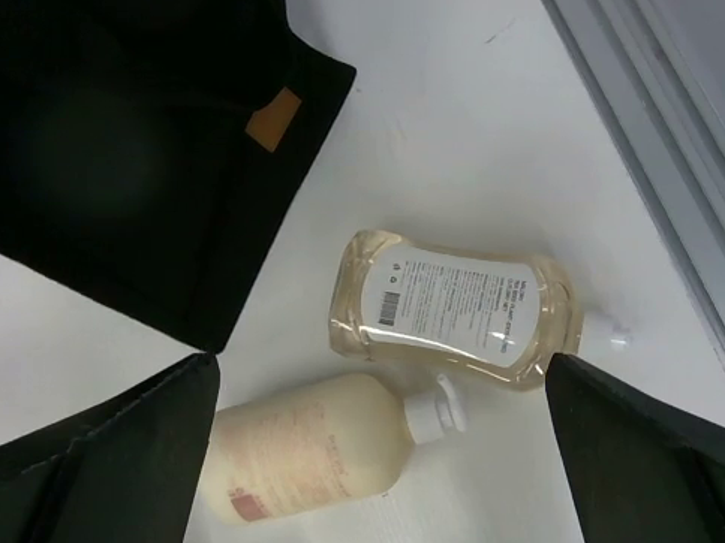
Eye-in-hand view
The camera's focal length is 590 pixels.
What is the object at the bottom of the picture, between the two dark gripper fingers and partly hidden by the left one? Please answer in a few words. A cream-coloured pump bottle
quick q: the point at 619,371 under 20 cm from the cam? No.
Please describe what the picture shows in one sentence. Two bottles lie on a white surface beside a black object with a small orange-brown patch, with dark gripper fingers visible at the lower edges.
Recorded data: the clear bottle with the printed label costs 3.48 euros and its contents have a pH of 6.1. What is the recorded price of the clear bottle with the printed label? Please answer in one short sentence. The recorded price of the clear bottle is 3.48 euros.
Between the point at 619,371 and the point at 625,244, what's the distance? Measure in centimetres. 9
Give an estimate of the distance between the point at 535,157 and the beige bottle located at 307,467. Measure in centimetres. 27
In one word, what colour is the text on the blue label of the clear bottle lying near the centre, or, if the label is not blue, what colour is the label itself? White
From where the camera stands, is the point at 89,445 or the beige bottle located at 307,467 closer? point at 89,445
